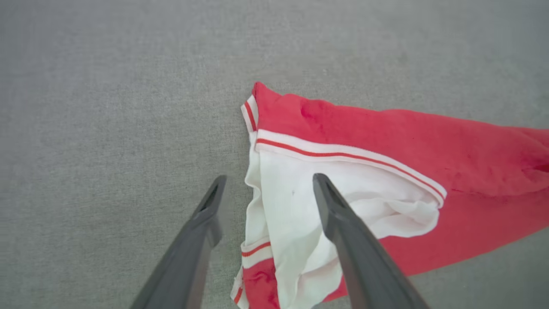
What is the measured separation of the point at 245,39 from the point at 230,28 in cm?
2.4

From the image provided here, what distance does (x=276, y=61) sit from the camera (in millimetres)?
231

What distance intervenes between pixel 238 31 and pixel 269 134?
144 mm

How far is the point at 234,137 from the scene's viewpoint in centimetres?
19.7

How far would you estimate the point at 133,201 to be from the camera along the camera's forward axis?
17.0cm

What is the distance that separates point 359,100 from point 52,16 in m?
0.374

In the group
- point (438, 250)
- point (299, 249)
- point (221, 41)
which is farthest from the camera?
point (221, 41)

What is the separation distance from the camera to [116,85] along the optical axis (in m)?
0.204

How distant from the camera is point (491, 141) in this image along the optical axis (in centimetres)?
21.1

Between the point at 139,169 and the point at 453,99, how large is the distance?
1.106 ft

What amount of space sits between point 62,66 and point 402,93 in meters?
0.366

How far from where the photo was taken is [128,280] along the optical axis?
6.06 inches

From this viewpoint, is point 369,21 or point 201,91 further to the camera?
point 369,21

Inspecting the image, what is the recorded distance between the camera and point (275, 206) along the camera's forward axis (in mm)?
163

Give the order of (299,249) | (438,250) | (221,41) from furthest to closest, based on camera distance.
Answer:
(221,41) → (438,250) → (299,249)

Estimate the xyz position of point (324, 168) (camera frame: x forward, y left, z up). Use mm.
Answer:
(179, -43, -17)

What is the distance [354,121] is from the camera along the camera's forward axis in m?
0.198

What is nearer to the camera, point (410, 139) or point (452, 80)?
point (410, 139)

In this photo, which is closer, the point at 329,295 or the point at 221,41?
the point at 329,295

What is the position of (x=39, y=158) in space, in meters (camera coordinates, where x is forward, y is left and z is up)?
(0.174, 0.206, -0.010)

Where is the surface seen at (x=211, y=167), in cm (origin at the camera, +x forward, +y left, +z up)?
(18.6, 5.5, -1.7)

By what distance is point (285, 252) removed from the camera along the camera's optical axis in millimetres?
157

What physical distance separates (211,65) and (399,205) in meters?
0.223
